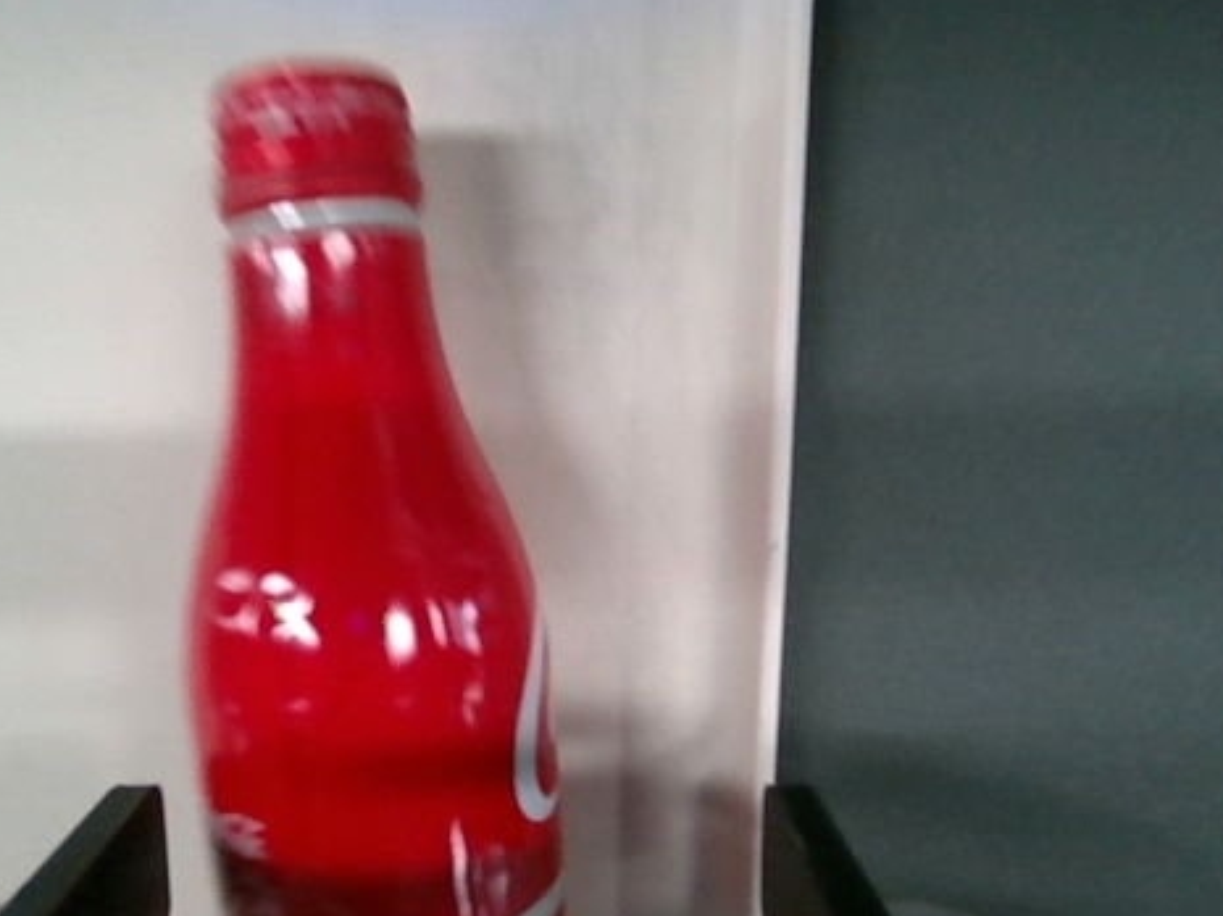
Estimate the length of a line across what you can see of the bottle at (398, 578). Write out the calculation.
Real size: about 4.8 cm
Endpoints: (194, 598), (527, 566)
Apparent size = sqrt((527 - 194)^2 + (598 - 566)^2) = 335 px
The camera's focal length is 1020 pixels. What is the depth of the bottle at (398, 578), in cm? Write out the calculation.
Distance = focal length * real size / apparent size = 1020 * 4.8 / 335 = 14.6 cm
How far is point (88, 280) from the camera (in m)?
0.191
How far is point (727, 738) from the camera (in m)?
0.186
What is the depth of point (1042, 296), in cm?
17.6
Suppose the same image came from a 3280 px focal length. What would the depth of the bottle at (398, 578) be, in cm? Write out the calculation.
Distance = focal length * real size / apparent size = 3280 * 4.8 / 335 = 47.0 cm
